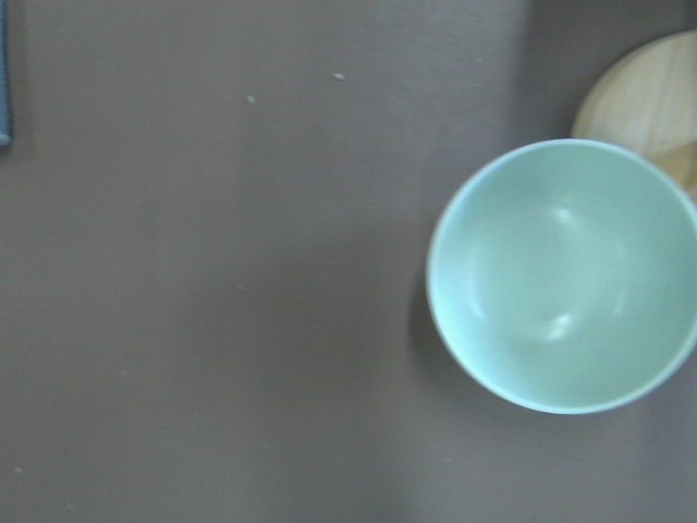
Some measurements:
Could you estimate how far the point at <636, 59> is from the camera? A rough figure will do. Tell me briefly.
Looking through the camera, the point at <636, 59> is about 29 cm away.
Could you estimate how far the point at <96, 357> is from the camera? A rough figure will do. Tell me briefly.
Looking through the camera, the point at <96, 357> is about 32 cm away.
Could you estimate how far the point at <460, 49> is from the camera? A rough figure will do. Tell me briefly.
Looking through the camera, the point at <460, 49> is about 31 cm away.
